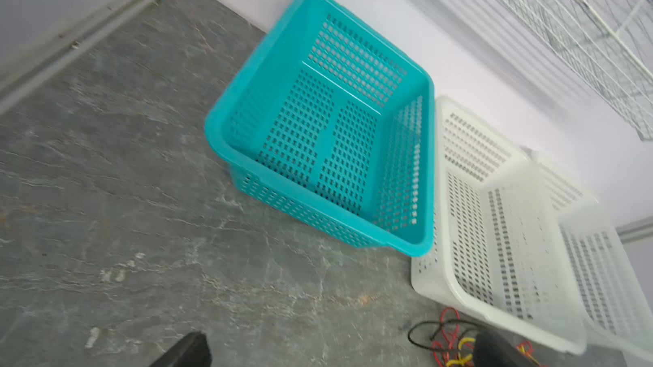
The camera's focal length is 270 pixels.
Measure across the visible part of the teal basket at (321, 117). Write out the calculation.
Physical span ≈ 26.4 cm
Edges: (245, 64), (433, 203)
Span in the image = √((433 - 245)² + (203 - 64)²) = 234 px
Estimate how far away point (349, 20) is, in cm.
45.3
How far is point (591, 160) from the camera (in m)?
0.605
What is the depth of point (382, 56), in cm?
48.4
